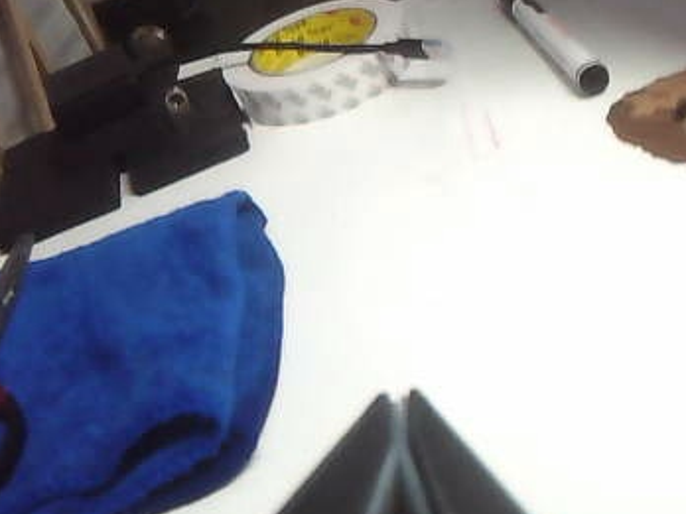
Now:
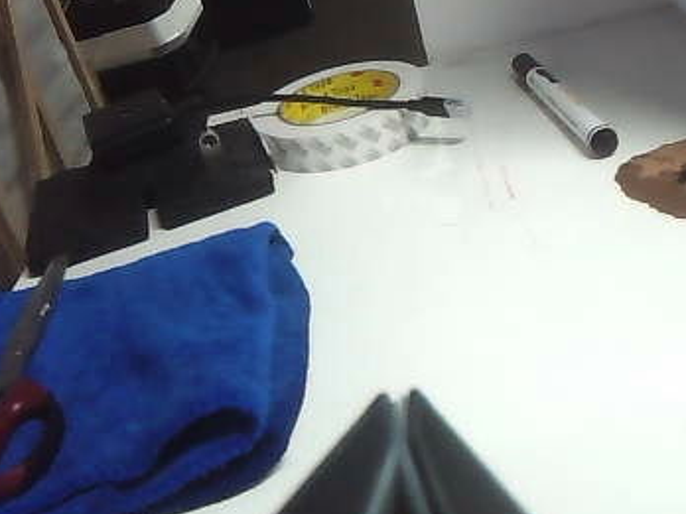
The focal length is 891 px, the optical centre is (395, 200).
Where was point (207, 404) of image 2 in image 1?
[167, 408]
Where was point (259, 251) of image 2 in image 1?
[226, 225]
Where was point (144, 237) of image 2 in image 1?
[116, 205]
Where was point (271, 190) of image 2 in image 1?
[245, 147]
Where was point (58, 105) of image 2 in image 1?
[53, 42]
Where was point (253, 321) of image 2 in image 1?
[219, 307]
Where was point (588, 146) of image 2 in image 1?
[577, 84]
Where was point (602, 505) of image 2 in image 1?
[589, 501]
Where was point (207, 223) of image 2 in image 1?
[179, 189]
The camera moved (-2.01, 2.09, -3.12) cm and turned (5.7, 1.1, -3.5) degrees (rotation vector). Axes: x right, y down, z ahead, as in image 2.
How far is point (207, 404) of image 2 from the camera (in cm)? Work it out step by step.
In image 1: (167, 408)
Lens distortion: small
With the camera's turn undone = (167, 408) rotated by (-5.7, -1.1, 3.5) degrees = (126, 490)
Parallax in y = 490 - 404 = 86 px
Pixels from centre = 490 - 200 = 290 px
Depth = (focal length * move down - pixels from centre * move ahead) / parallax = (891 * 2.09 - 290 * (-3.12)) / 86 = (1862.19 - (-904.8)) / 86 = 2766.99 / 86 = 32.2 cm
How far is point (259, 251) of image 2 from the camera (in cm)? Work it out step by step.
In image 1: (226, 225)
Lens distortion: small
With the camera's turn undone = (226, 225) rotated by (-5.7, -1.1, 3.5) degrees = (203, 303)
Parallax in x = 203 - 259 = -56 px
Pixels from centre = 203 - 395 = -192 px
Depth = (focal length * move right - pixels from centre * move ahead) / parallax = (891 * (-2.01) - (-192) * (-3.12)) / (-56) = (-1790.91 - 599.04) / (-56) = -2389.95 / (-56) = 42.7 cm
